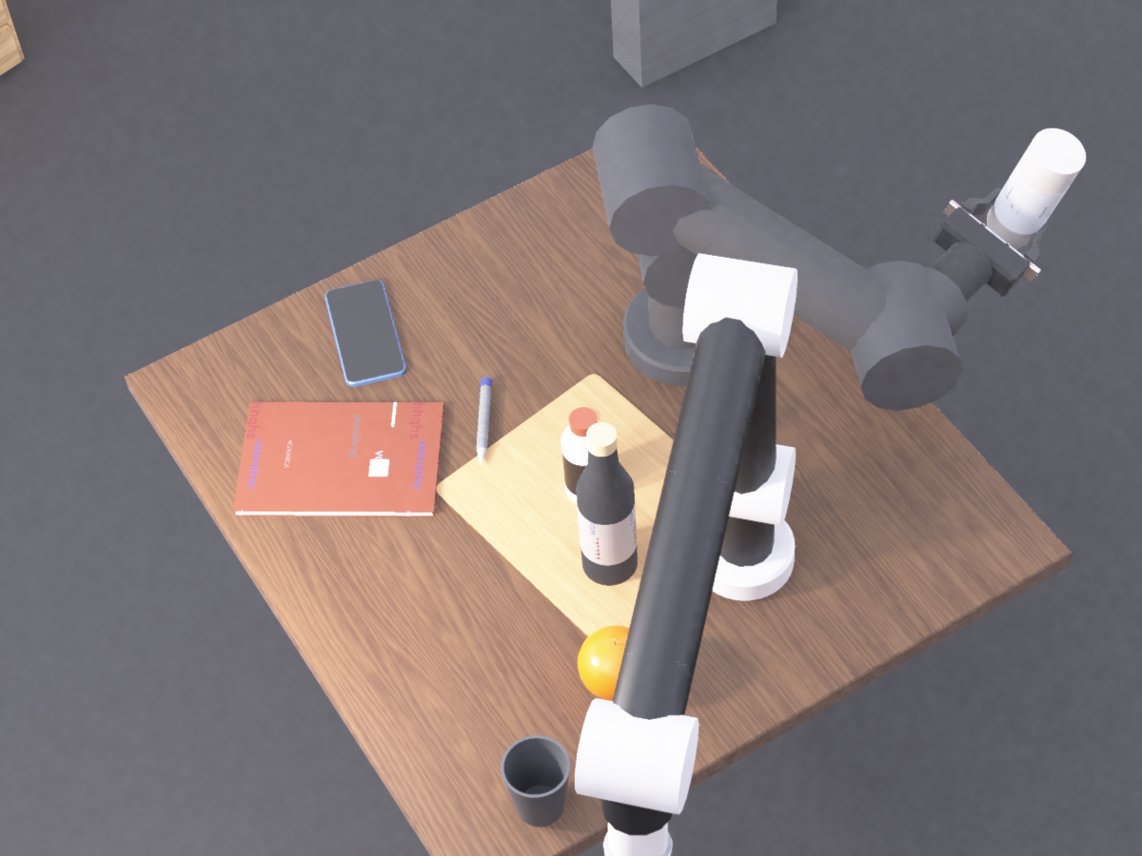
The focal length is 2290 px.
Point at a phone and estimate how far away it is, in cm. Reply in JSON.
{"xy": [364, 333], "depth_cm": 266.5}
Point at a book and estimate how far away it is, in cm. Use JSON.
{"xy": [340, 459], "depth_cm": 255.6}
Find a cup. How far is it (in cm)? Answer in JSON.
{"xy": [537, 778], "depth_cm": 229.9}
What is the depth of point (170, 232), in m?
3.736
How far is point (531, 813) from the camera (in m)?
2.253
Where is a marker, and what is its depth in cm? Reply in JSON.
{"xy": [483, 418], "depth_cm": 257.4}
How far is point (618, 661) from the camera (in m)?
2.312
